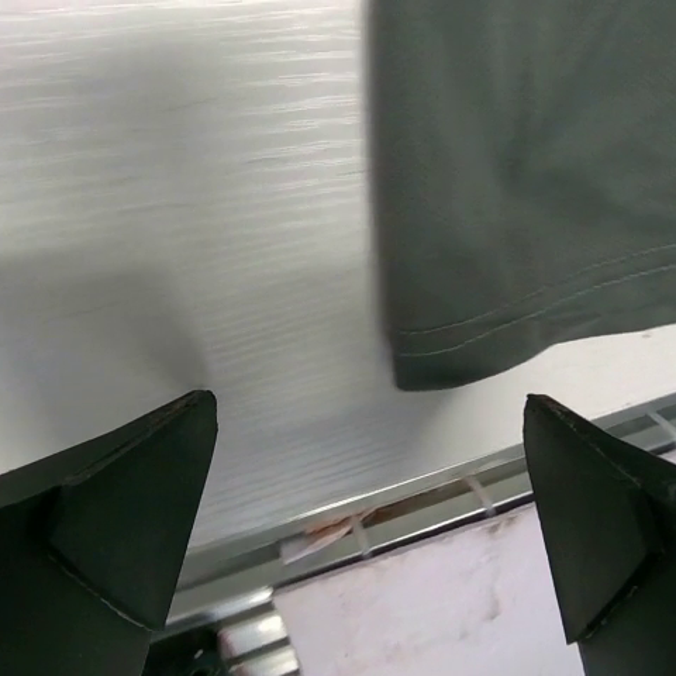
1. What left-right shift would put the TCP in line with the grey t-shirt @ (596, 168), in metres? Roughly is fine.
My estimate is 0.06 m to the right.
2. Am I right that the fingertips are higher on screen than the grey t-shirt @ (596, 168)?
No.
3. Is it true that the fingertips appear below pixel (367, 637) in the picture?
No.
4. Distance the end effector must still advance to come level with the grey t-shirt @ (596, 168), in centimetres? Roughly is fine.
5 cm ahead.
